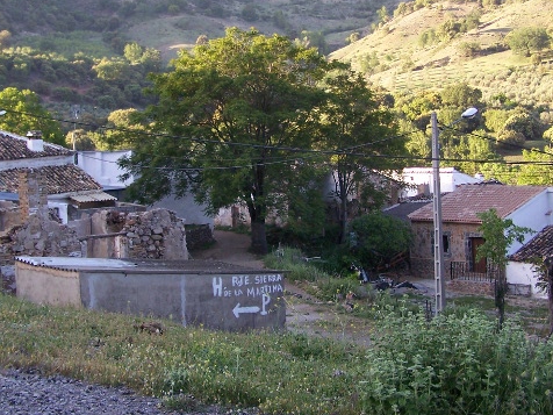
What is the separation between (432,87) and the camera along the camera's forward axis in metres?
63.0

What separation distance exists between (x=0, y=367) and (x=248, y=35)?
27602mm

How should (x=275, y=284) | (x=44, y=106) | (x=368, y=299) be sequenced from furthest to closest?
(x=44, y=106), (x=368, y=299), (x=275, y=284)

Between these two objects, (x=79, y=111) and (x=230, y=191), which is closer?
(x=230, y=191)

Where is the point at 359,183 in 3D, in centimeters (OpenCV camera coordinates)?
(349, -104, 3473)

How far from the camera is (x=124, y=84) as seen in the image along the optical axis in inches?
2475

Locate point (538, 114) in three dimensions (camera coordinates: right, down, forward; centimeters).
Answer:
(1602, -571, 5075)

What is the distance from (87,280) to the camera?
13.2m

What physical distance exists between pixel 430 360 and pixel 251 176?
970 inches

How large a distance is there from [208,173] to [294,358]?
21.6m

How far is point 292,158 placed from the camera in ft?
103

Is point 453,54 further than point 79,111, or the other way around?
point 453,54

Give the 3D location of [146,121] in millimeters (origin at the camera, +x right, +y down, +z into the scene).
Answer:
(-5266, -3494, 33032)

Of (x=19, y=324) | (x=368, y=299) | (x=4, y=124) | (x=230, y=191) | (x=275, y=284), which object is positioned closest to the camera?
(x=19, y=324)

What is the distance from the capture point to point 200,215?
35.5 m

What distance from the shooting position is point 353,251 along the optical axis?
107 ft

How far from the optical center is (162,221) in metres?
19.3

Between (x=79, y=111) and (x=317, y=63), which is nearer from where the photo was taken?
(x=317, y=63)

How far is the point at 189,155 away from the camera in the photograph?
31750 mm

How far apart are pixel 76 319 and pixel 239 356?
2.86 meters

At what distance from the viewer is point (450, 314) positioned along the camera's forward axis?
7.04 meters

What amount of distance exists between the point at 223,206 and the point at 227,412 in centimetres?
2456

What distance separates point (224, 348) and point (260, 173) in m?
23.2
